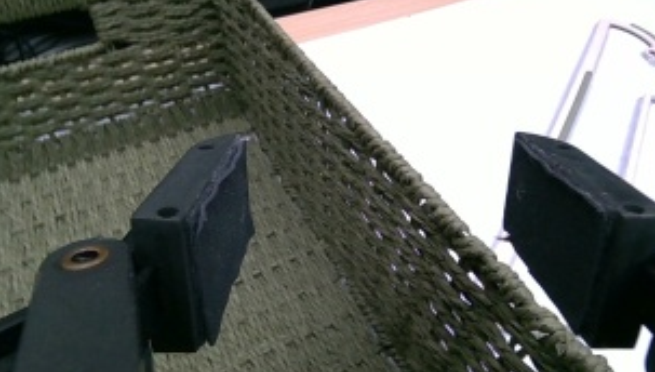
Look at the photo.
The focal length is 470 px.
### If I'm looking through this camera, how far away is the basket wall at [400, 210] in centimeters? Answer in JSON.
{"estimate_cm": 18.2}

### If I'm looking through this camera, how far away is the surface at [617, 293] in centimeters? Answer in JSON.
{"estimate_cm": 7.6}

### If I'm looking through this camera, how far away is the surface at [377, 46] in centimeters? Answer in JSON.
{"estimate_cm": 46.6}

